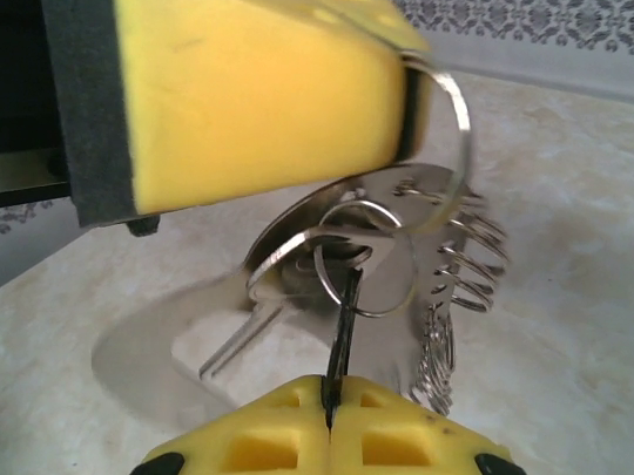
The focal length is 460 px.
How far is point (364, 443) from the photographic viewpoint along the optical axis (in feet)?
0.227

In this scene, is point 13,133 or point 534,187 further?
point 534,187

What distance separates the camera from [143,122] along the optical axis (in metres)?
0.062

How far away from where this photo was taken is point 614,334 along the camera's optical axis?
1.050 feet

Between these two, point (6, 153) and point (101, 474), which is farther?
point (101, 474)

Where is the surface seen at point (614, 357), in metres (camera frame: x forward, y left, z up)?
(0.309, -0.203, -0.082)

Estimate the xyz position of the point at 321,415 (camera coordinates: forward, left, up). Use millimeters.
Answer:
(75, -1, -29)

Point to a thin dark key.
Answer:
(344, 324)

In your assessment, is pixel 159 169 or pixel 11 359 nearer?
pixel 159 169

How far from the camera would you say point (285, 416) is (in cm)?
7.4

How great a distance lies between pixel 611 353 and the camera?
31.1 centimetres

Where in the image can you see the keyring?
(330, 279)

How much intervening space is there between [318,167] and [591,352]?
329 mm

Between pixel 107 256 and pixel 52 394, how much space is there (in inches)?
7.32

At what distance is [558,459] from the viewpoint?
27.6cm

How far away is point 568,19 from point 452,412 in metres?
0.485

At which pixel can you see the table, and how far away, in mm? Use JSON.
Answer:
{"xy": [611, 294], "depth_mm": 342}

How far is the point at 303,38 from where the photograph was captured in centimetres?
5.6

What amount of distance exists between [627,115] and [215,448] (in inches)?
22.35

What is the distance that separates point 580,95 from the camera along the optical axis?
532 millimetres
